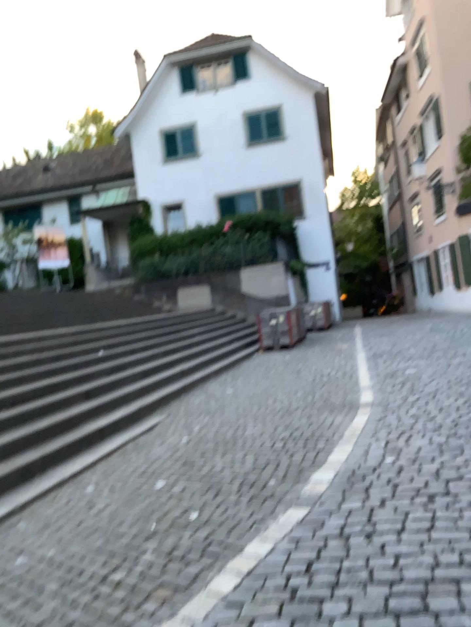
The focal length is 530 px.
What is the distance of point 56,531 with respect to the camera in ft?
11.2

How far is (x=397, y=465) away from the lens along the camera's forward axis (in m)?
3.78

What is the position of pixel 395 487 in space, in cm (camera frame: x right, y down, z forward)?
(105, 119, 346)

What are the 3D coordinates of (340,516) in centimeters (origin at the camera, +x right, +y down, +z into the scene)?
(64, 125, 315)

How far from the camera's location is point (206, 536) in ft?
10.3

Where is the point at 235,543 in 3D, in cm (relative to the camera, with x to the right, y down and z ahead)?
(1, 135, 300)

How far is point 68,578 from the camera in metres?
2.82

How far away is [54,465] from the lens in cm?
454

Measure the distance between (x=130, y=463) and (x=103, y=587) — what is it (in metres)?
2.01

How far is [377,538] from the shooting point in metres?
2.80

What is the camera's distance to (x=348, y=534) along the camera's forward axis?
2.91 m

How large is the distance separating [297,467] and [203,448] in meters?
1.12

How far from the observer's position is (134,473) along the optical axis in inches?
174

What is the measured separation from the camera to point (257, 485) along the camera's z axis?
390 cm
